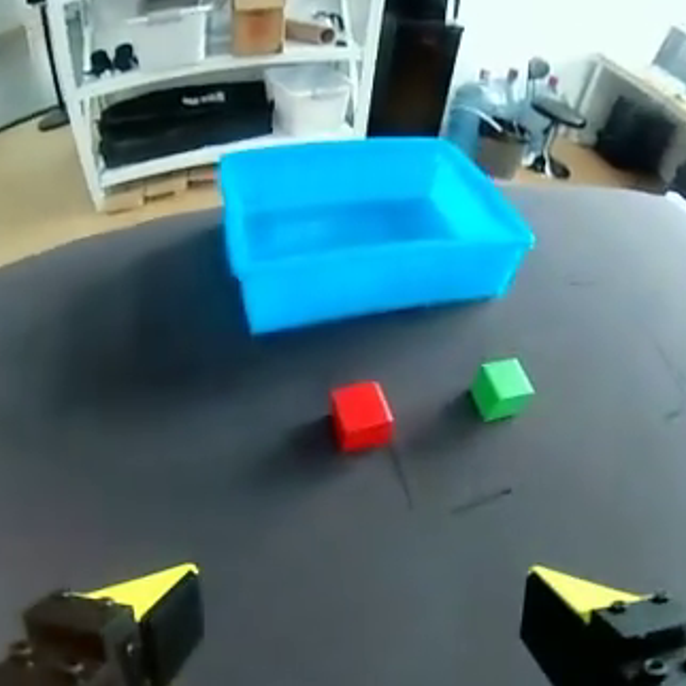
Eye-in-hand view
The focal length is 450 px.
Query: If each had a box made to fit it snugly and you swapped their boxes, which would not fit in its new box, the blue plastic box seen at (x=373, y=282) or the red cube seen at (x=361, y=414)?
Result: the blue plastic box
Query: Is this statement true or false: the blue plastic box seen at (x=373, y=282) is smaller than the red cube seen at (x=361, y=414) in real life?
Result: false
